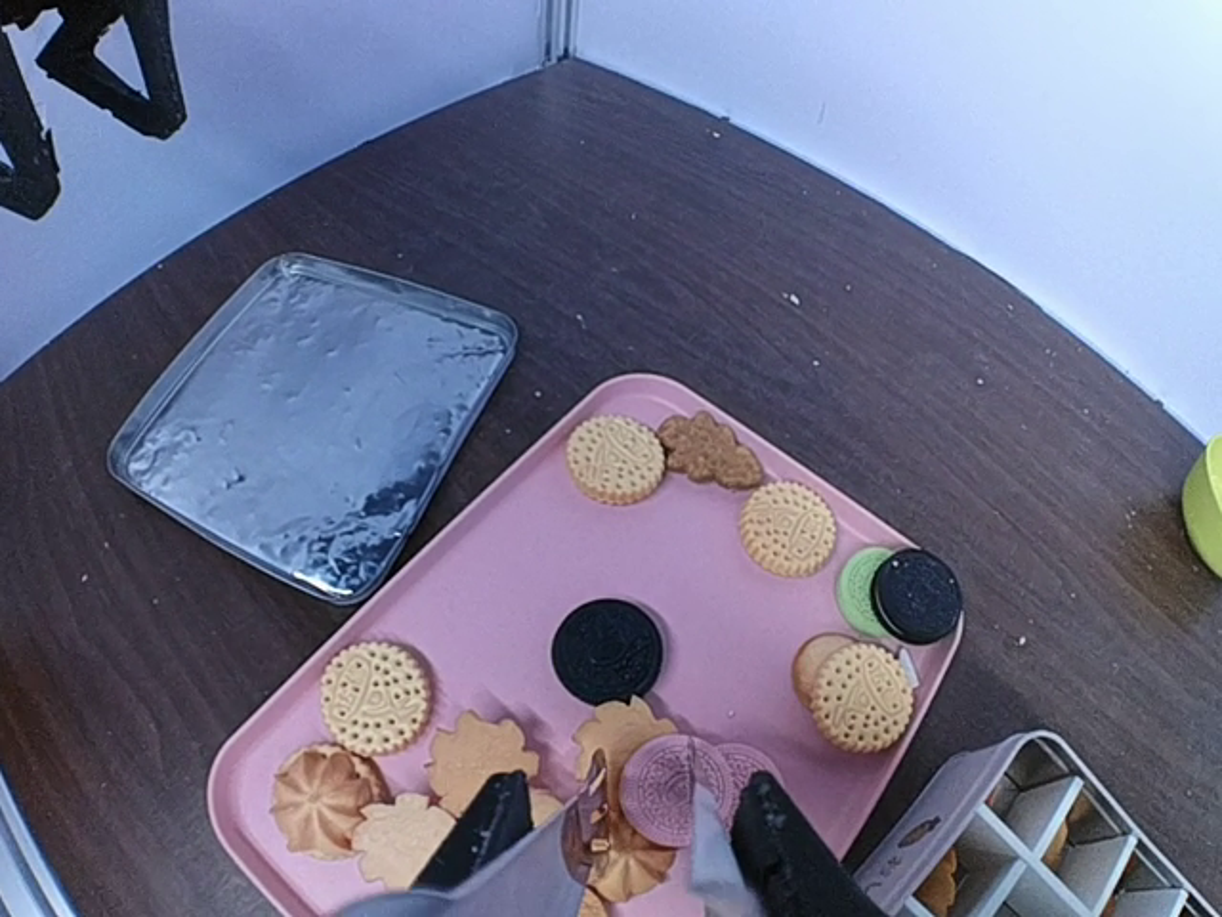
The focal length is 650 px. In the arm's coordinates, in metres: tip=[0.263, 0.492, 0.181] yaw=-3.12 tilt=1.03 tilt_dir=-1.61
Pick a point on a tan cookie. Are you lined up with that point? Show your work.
Tan cookie: pixel (787, 524)
Where the gripper would land if lowered straight down: (594, 829)
Gap right in the image ≈ 0.090 m
Gap up in the image ≈ 0.135 m
Image right, in the arm's axes = (cos(yaw), sin(yaw)) = (cos(-3.12), sin(-3.12)) = (-1.000, -0.022)
Image up, in the arm's axes = (-sin(yaw), cos(yaw)) = (0.022, -1.000)
Move = gap right × image right + gap up × image up = 0.090 × (-1.000, -0.022) + 0.135 × (0.022, -1.000) = (-0.087, -0.137) m
Target = tip + move = (0.263, 0.492) + (-0.087, -0.137) = (0.176, 0.355) m
Length of the move = √((-0.087)² + (-0.137)²) = 0.162 m
Lined up (within 0.02 m)? 0.162 ≥ 0.02, so no
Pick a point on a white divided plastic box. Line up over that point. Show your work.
White divided plastic box: pixel (995, 830)
Where the gripper would land if lowered straight down: (594, 829)
Gap right in the image ≈ 0.150 m
Gap up in the image ≈ -0.018 m
Image right, in the arm's axes = (cos(yaw), sin(yaw)) = (cos(-3.12), sin(-3.12)) = (-1.000, -0.022)
Image up, in the arm's axes = (-sin(yaw), cos(yaw)) = (0.022, -1.000)
Move = gap right × image right + gap up × image up = 0.150 × (-1.000, -0.022) + (-0.018) × (0.022, -1.000) = (-0.150, 0.015) m
Target = tip + move = (0.263, 0.492) + (-0.150, 0.015) = (0.113, 0.507) m
Length of the move = √((-0.150)² + 0.015²) = 0.151 m
Already lined up (within 0.02 m)? 0.151 ≥ 0.02, so no
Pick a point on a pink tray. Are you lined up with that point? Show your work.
Pink tray: pixel (482, 600)
Where the gripper would land if lowered straight down: (594, 829)
Gap right in the image ≈ -0.049 m
Gap up in the image ≈ 0.097 m
Image right, in the arm's axes = (cos(yaw), sin(yaw)) = (cos(-3.12), sin(-3.12)) = (-1.000, -0.022)
Image up, in the arm's axes = (-sin(yaw), cos(yaw)) = (0.022, -1.000)
Move = gap right × image right + gap up × image up = -0.049 × (-1.000, -0.022) + 0.097 × (0.022, -1.000) = (0.051, -0.096) m
Target = tip + move = (0.263, 0.492) + (0.051, -0.096) = (0.314, 0.396) m
Length of the move = √(0.051² + (-0.096)²) = 0.109 m
Lined up (within 0.02 m)? 0.109 ≥ 0.02, so no
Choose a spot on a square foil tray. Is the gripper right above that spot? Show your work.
Square foil tray: pixel (298, 434)
Where the gripper would land if lowered straight down: (594, 829)
Gap right in the image ≈ -0.156 m
Gap up in the image ≈ 0.179 m
Image right, in the arm's axes = (cos(yaw), sin(yaw)) = (cos(-3.12), sin(-3.12)) = (-1.000, -0.022)
Image up, in the arm's axes = (-sin(yaw), cos(yaw)) = (0.022, -1.000)
Move = gap right × image right + gap up × image up = -0.156 × (-1.000, -0.022) + 0.179 × (0.022, -1.000) = (0.160, -0.176) m
Target = tip + move = (0.263, 0.492) + (0.160, -0.176) = (0.423, 0.316) m
Length of the move = √(0.160² + (-0.176)²) = 0.238 m
Lined up (within 0.02 m)? 0.238 ≥ 0.02, so no
